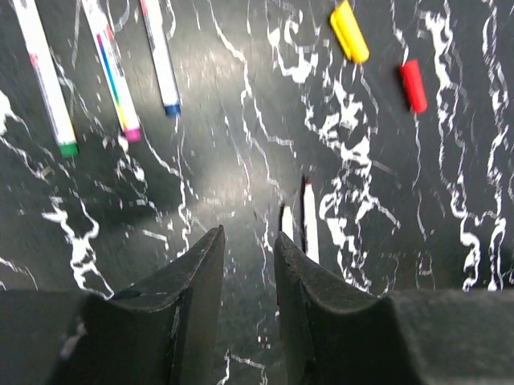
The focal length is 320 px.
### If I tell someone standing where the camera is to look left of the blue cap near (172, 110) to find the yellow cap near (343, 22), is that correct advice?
No

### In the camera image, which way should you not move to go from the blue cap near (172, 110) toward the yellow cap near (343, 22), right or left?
Left

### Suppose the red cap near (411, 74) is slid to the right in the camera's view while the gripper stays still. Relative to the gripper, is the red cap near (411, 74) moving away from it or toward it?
Away from it

